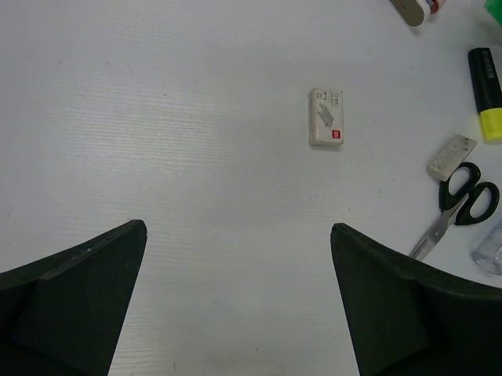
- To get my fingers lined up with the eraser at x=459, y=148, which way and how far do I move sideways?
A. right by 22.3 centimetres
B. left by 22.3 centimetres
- A
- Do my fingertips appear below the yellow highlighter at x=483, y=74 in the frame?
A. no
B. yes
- B
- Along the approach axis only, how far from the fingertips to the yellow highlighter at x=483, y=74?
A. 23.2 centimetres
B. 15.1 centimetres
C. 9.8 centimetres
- A
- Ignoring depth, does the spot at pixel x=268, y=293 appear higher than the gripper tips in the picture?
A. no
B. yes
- A
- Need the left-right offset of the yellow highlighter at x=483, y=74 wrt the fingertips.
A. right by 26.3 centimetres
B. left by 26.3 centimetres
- A
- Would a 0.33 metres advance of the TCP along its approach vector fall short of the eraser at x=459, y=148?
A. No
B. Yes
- A
